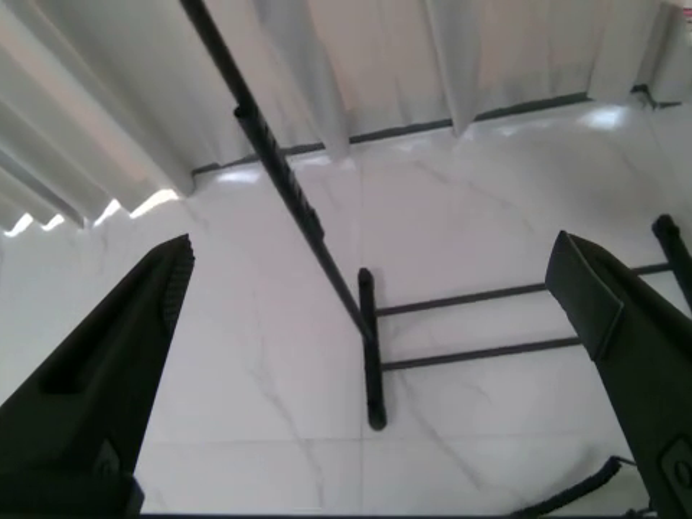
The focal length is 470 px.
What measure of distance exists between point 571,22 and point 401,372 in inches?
38.79

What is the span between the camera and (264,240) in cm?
141.4

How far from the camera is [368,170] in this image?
56.95 inches

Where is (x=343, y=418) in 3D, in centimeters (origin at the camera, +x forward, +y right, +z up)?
(107.5, -0.6, -36.6)

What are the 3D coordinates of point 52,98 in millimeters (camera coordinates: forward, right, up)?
(1281, -826, 453)

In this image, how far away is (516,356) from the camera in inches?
41.29

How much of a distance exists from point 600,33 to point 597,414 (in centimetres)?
94.9

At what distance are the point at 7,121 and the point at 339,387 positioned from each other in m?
1.24

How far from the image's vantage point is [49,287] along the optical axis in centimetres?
153.1

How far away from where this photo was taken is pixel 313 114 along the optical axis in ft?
4.55

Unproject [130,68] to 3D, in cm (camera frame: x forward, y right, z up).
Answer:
(127.6, -60.1, 53.3)

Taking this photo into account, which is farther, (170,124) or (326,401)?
(170,124)

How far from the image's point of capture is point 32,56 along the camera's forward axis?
1162mm

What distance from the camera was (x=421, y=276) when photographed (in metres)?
1.21

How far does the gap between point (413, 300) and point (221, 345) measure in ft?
1.74

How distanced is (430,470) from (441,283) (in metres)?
0.44

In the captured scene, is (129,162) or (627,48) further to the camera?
(129,162)

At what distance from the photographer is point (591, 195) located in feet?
3.97

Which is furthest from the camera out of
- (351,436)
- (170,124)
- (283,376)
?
(170,124)

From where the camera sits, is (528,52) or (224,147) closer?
(528,52)

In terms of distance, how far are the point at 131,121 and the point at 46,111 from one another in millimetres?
239

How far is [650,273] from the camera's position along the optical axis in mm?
1061

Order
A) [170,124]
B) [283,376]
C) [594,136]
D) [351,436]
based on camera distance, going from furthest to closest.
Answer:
[170,124], [594,136], [283,376], [351,436]
